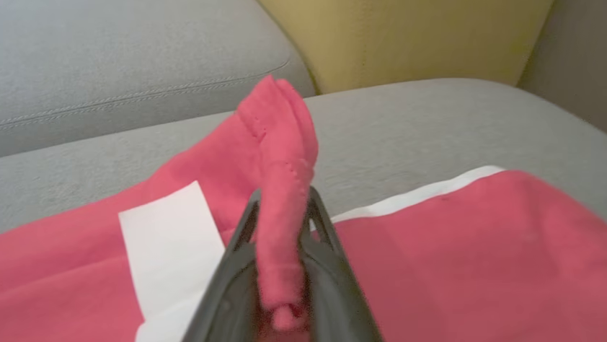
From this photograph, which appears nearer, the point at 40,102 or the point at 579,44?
the point at 40,102

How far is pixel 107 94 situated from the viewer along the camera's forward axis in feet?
1.325

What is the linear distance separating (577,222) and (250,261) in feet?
0.553

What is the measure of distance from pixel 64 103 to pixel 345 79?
0.347 metres

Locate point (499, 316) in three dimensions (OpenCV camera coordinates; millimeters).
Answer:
(71, 53, 132)

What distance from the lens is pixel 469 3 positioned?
427mm

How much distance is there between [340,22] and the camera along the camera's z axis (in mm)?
443

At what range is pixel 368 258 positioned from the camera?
14.4cm

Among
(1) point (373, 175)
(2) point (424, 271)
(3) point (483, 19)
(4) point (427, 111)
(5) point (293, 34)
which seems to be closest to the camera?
(2) point (424, 271)

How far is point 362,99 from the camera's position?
1.127 ft

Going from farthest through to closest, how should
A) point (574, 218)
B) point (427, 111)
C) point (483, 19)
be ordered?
point (483, 19)
point (427, 111)
point (574, 218)

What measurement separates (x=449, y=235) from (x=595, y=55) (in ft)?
1.566

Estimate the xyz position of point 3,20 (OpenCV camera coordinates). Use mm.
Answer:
(-497, -250, 542)

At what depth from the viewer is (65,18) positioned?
51.6cm

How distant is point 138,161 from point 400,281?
203 millimetres

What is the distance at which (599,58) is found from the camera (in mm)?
466

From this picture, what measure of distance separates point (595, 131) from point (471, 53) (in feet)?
0.691

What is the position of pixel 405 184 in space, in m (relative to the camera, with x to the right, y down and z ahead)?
(0.066, 0.009, 0.235)

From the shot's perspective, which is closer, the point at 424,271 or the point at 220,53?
the point at 424,271

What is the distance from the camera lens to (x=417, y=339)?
0.122 meters

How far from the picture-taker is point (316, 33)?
49.3 cm

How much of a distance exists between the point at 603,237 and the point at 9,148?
517 millimetres

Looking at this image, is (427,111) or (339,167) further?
(427,111)
